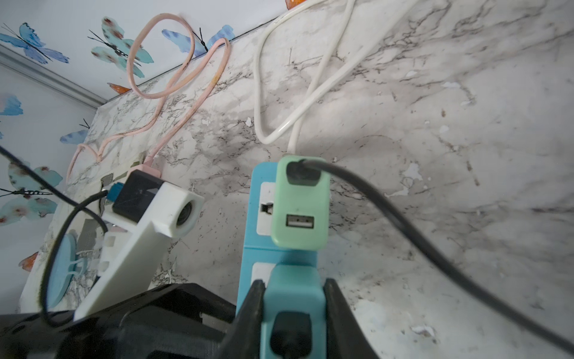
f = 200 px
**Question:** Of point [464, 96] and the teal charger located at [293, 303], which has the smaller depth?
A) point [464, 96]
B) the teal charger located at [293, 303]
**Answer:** B)

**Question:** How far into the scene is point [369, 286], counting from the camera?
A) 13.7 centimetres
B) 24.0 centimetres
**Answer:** A)

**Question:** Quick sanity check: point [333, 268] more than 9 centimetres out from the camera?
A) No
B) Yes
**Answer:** B)

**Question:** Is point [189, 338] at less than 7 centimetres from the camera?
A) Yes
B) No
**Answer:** B)

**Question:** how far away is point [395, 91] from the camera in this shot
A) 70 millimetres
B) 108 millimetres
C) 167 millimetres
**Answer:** C)

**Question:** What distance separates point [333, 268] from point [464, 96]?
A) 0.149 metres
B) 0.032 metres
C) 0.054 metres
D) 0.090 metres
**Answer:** A)

